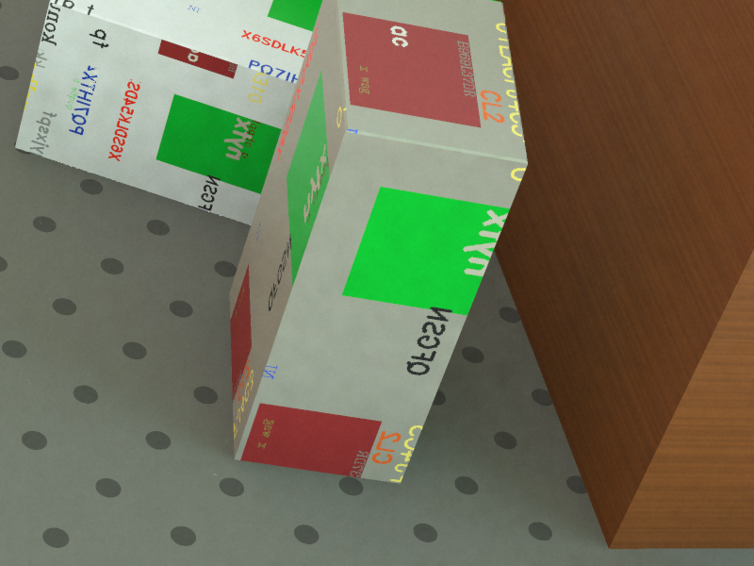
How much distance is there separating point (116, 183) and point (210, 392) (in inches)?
4.84

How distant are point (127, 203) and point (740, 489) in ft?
0.92

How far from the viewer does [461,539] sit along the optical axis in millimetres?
1033

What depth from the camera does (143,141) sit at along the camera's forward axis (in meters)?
1.12

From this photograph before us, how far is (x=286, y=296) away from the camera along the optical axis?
38.56 inches

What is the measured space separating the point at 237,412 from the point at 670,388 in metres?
0.17

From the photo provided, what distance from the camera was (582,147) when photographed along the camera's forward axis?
1085 millimetres

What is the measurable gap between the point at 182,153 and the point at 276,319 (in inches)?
5.84

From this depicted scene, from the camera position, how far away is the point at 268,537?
1.01 m

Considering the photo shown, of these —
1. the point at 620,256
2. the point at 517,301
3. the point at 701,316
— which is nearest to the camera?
the point at 701,316

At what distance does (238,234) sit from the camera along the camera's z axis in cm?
112.9

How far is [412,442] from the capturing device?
3.380ft

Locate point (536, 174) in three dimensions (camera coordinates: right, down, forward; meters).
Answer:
(0.067, -0.046, 1.127)

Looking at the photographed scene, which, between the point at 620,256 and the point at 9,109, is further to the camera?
the point at 9,109

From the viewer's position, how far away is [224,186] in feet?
3.69

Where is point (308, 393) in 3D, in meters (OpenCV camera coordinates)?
(-0.026, 0.041, 1.009)

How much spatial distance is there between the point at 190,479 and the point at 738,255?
224mm

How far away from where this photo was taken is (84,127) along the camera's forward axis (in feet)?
3.67

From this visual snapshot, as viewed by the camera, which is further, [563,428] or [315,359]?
[563,428]

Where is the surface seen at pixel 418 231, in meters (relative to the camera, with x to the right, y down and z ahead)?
(0.015, -0.018, 0.958)

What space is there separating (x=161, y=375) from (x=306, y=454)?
0.07m

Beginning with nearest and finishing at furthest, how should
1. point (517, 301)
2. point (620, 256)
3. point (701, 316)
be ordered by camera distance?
point (701, 316) → point (620, 256) → point (517, 301)

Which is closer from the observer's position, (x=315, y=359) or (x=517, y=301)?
(x=315, y=359)
